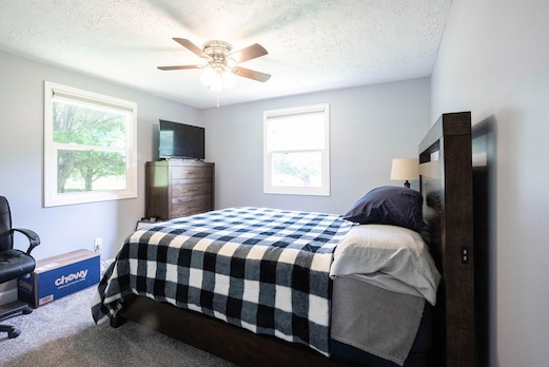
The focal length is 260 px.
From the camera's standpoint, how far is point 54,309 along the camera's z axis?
7.69 ft

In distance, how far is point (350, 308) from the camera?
1.33 metres

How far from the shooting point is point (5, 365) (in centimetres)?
166

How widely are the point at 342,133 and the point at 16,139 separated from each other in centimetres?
371

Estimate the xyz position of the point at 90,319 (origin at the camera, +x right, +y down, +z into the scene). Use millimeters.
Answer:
(-1554, 1131, 2214)

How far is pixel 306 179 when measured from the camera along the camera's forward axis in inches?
155

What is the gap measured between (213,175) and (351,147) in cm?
238

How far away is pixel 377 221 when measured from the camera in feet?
5.47

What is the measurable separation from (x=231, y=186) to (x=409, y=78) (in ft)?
9.99

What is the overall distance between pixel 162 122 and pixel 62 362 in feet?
9.18

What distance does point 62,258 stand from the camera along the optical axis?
2699 millimetres

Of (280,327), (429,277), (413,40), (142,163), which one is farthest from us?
(142,163)

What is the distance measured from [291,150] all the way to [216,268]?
8.69ft

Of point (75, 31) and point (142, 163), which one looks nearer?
point (75, 31)

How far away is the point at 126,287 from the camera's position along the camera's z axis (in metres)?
1.99

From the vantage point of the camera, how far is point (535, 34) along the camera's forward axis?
2.32 feet

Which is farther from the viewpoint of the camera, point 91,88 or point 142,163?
point 142,163

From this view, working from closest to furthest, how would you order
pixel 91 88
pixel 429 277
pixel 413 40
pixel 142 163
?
pixel 429 277, pixel 413 40, pixel 91 88, pixel 142 163

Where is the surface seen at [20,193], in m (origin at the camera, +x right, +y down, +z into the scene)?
(-2.55, 0.09, 2.54)

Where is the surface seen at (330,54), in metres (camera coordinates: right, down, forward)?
(0.55, -1.29, 2.51)

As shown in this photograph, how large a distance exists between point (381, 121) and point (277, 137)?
1.55 metres

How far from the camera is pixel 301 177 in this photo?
3.97 metres

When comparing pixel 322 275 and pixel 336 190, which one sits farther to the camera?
pixel 336 190
